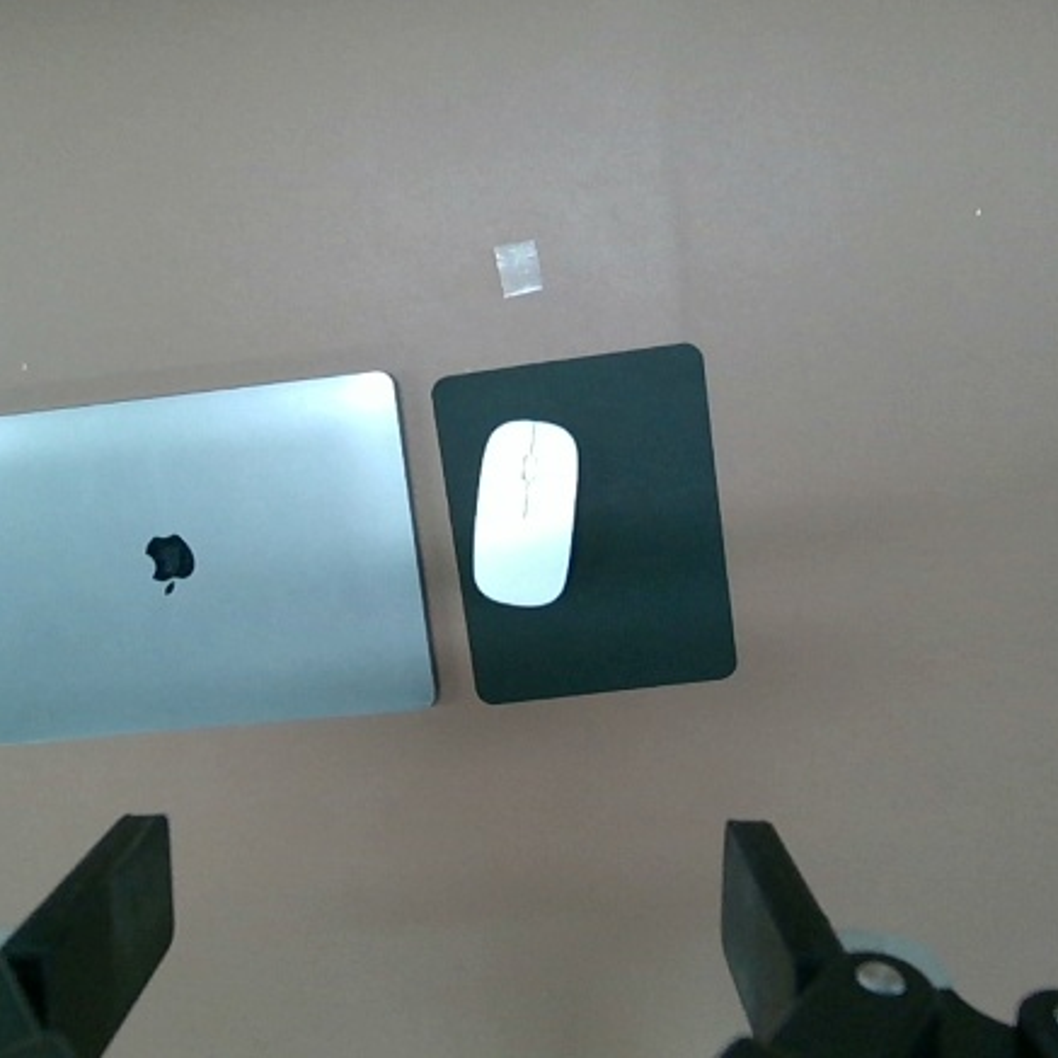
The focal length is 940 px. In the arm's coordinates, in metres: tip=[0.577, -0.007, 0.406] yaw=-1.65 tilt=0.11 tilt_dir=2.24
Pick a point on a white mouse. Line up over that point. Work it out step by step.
White mouse: pixel (526, 512)
Going straight down, the gripper lands at: (545, 483)
Offset right in the picture ≈ -0.012 m
Offset up in the picture ≈ -0.016 m
Picture right, in the arm's axes = (cos(yaw), sin(yaw)) = (cos(-1.65), sin(-1.65)) = (-0.079, -0.997)
Picture up, in the arm's axes = (-sin(yaw), cos(yaw)) = (0.997, -0.079)
Move = offset right × picture right + offset up × picture up = -0.012 × (-0.079, -0.997) + (-0.016) × (0.997, -0.079) = (-0.015, 0.013) m
New position = tip + move = (0.577, -0.007) + (-0.015, 0.013) = (0.562, 0.006) m
Length of the move = √((-0.015)² + 0.013²) = 0.01985 m
Lined up before the move (within 0.02 m)? 0.01985 < 0.02, so yes
